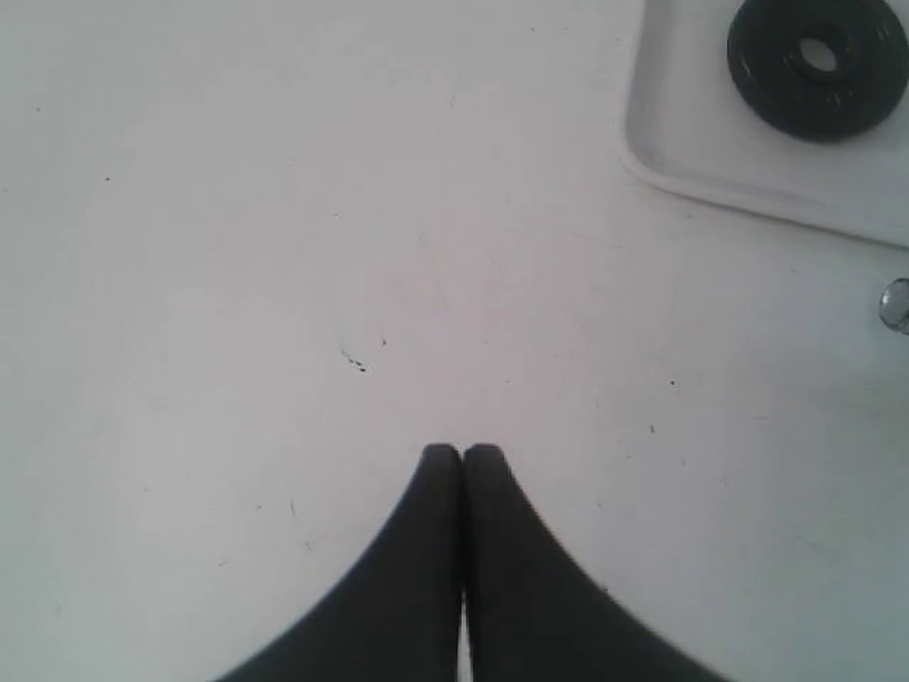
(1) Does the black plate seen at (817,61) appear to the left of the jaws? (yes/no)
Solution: no
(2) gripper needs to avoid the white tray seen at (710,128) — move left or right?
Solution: left
